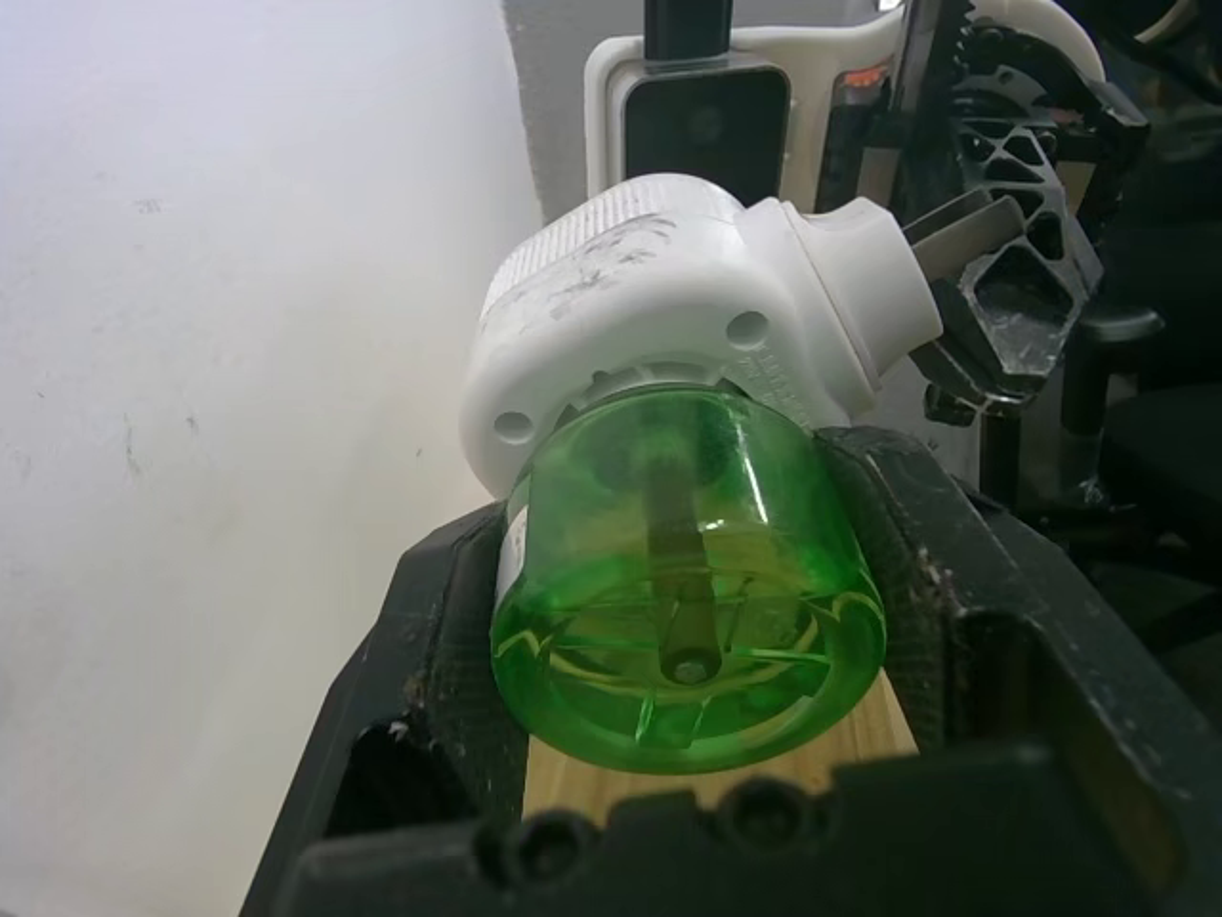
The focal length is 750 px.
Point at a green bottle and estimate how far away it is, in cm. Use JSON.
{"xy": [690, 616], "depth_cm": 7.8}
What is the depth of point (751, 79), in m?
0.156
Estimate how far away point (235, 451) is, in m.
0.359
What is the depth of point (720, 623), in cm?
7.9
